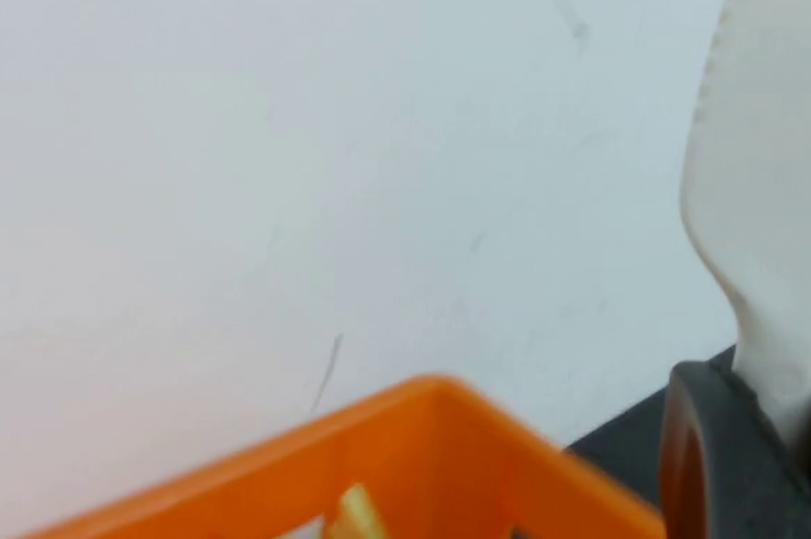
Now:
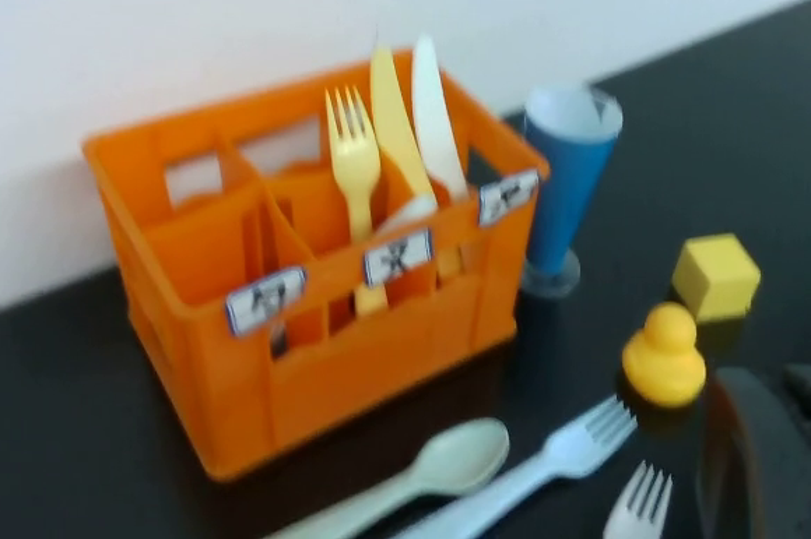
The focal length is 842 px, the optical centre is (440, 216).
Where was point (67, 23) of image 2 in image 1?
out of view
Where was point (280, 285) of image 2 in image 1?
out of view
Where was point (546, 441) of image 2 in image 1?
out of view
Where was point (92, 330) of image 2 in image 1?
out of view
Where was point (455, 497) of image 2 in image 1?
out of view
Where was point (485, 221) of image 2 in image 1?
out of view
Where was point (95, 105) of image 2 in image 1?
out of view
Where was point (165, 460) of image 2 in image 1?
out of view
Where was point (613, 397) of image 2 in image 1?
out of view
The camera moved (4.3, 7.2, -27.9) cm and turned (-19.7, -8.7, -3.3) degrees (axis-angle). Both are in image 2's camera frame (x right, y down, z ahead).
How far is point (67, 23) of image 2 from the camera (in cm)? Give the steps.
In image 1: out of view, so can't triangulate
Estimated depth ≈ 45.3 cm
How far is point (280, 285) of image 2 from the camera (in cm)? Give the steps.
In image 1: out of view, so can't triangulate
Estimated depth ≈ 36.9 cm
